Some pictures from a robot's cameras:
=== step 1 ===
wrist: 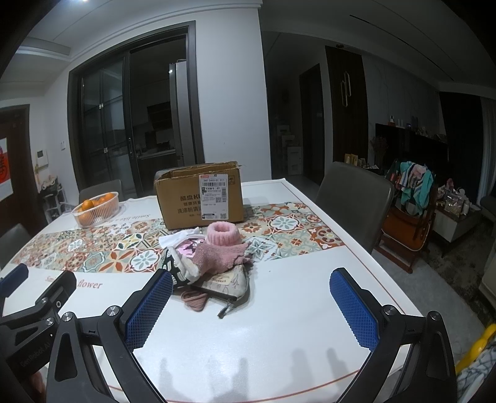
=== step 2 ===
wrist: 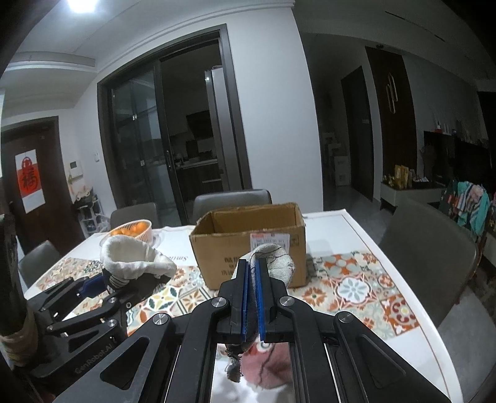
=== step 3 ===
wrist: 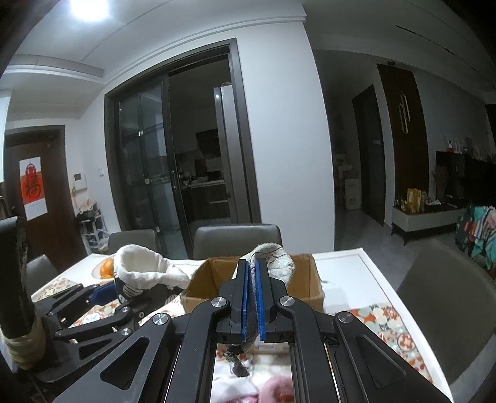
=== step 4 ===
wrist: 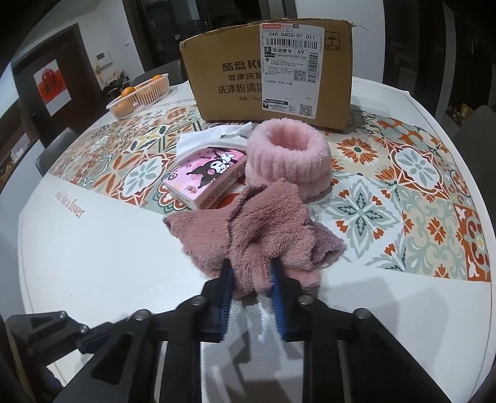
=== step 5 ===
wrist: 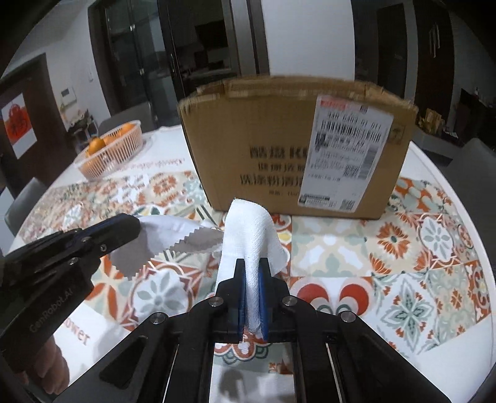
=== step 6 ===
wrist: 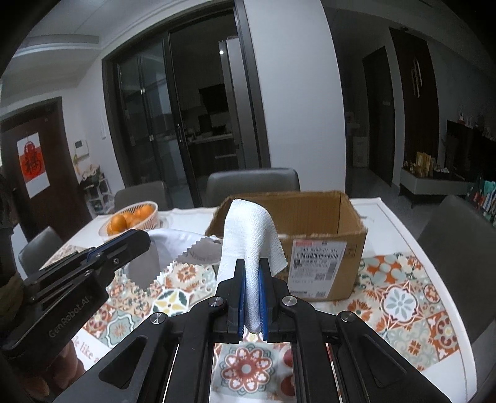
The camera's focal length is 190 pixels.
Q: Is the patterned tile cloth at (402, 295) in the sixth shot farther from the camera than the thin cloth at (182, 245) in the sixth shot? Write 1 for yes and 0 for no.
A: 1
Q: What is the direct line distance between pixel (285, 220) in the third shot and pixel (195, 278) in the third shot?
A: Approx. 1.194m
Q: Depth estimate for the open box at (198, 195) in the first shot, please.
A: Approx. 0.485m
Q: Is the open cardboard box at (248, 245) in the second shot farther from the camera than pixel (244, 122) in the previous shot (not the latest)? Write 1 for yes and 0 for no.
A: 1
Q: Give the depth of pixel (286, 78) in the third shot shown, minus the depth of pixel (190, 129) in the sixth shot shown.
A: -2.313m
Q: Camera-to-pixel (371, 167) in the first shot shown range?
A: Approx. 2.301m
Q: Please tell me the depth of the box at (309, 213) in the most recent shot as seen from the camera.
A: Approx. 0.372m
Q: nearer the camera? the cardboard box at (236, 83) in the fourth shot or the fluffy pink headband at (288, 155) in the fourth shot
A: The fluffy pink headband
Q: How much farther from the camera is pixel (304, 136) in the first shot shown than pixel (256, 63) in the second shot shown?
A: 2.205m
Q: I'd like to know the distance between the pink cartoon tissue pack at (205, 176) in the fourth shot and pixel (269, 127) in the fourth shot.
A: Approx. 0.072m
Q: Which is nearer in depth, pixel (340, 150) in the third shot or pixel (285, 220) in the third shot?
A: Pixel (285, 220) in the third shot
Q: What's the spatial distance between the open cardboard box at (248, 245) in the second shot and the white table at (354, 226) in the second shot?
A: Approx. 0.433m
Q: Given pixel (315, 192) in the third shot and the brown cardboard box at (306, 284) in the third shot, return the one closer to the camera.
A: The brown cardboard box at (306, 284) in the third shot
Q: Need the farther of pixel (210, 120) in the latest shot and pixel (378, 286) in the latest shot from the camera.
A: Pixel (210, 120) in the latest shot
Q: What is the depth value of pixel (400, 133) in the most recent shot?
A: Approx. 1.727m
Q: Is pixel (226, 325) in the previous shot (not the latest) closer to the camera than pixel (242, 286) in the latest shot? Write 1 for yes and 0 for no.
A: 1
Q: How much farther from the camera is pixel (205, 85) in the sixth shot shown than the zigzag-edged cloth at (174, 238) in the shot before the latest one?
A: 2.771m
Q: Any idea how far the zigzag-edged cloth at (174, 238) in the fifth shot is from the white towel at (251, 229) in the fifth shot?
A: Approx. 0.057m
